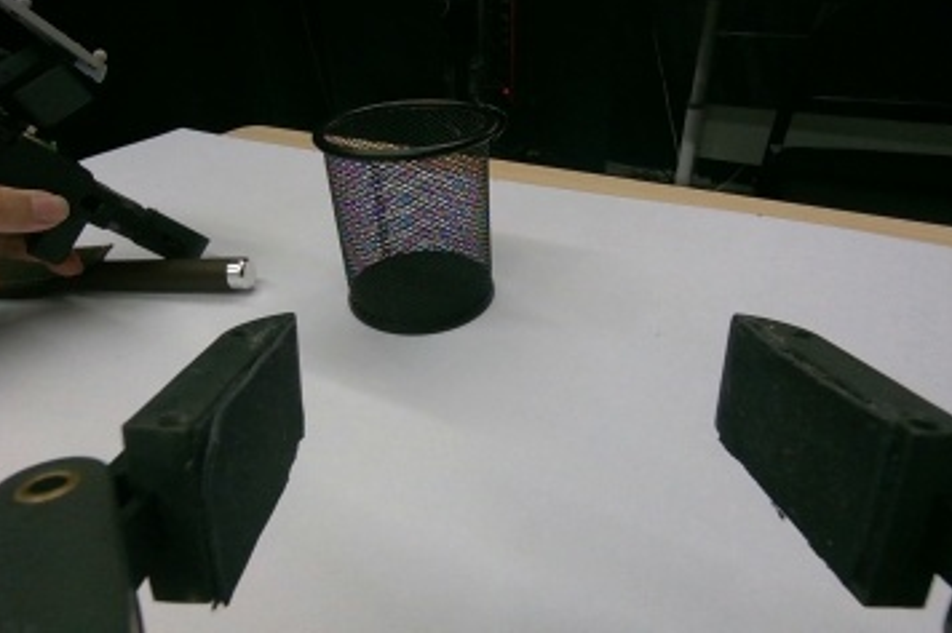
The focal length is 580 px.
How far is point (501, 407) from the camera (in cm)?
25.6
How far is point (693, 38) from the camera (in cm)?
172.3
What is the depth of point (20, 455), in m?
0.245
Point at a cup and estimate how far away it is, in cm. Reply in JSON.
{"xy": [399, 236], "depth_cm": 27.4}
